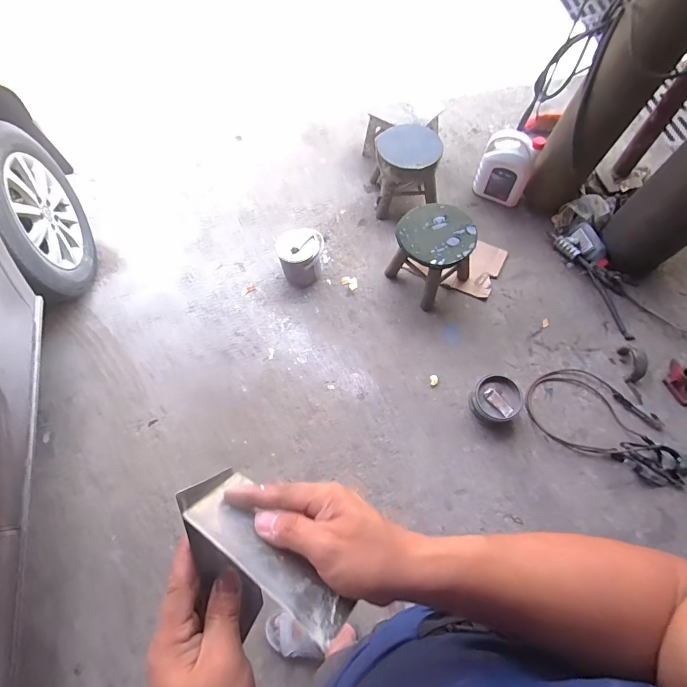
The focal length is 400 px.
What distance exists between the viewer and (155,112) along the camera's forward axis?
2160mm

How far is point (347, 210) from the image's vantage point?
180.4 centimetres

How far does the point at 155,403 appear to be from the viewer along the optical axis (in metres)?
1.457

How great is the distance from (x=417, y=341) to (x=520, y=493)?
61.3 cm

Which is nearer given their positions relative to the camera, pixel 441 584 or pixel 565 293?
pixel 441 584

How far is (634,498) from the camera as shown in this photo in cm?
128.4

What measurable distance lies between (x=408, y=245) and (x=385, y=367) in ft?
1.465

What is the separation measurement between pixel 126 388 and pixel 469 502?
127.5 cm

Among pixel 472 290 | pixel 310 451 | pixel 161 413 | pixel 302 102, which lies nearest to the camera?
pixel 310 451

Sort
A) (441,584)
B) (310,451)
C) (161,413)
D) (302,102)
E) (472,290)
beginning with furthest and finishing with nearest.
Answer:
(302,102)
(472,290)
(161,413)
(310,451)
(441,584)

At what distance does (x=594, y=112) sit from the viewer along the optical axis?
1.321m

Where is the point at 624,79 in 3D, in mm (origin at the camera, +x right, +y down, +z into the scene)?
(824, -774, 1163)

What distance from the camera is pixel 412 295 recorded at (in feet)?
5.220

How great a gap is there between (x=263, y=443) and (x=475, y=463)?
71.2cm

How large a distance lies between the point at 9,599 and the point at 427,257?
1446mm

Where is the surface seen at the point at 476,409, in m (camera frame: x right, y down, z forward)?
(0.446, 0.224, 1.334)

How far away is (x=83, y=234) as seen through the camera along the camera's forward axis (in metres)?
1.738

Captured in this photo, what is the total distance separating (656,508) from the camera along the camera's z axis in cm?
127.5

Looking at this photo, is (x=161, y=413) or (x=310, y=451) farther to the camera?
(x=161, y=413)

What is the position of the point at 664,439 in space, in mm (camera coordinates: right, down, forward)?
(1088, 326, 1344)

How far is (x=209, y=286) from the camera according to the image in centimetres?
166.1

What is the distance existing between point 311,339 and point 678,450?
4.316 ft

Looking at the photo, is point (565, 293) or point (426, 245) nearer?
point (426, 245)
